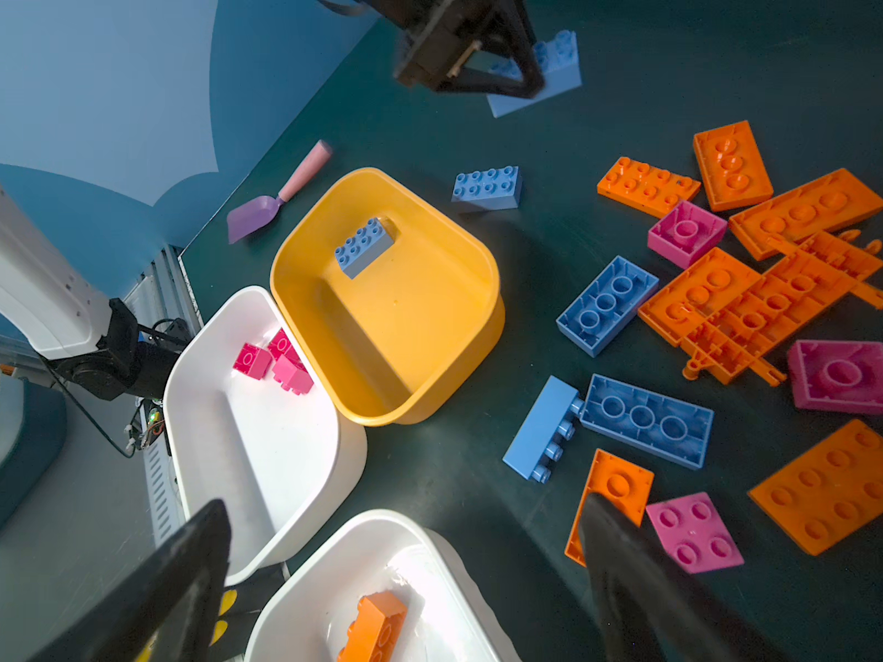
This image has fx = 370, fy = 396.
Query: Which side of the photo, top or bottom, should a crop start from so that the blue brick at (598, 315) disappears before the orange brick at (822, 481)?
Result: top
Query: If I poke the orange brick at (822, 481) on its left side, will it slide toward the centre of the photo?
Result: no
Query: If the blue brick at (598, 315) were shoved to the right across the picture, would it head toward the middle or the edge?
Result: the edge
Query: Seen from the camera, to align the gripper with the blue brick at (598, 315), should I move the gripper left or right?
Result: right
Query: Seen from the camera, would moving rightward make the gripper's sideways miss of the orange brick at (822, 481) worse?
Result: no
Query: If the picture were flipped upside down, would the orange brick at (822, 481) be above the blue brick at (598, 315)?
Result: yes
